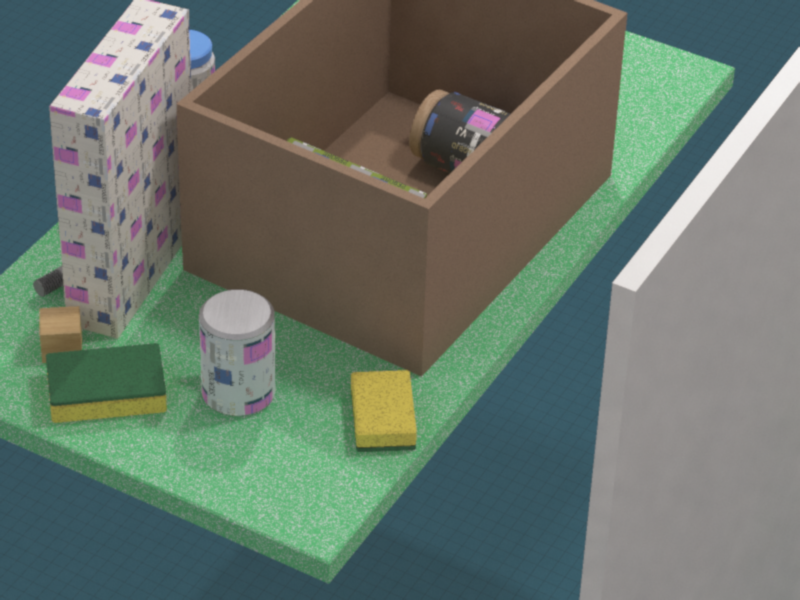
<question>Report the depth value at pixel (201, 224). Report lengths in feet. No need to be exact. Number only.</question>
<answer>9</answer>
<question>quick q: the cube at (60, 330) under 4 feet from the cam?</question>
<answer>no</answer>
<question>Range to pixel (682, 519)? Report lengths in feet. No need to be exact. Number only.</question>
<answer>8</answer>
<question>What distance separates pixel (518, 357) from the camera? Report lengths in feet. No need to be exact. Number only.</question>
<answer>13</answer>
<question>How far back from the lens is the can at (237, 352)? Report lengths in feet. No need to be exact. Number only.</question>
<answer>8</answer>
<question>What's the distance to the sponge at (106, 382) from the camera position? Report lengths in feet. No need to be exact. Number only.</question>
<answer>8</answer>
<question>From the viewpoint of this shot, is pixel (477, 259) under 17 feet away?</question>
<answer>yes</answer>
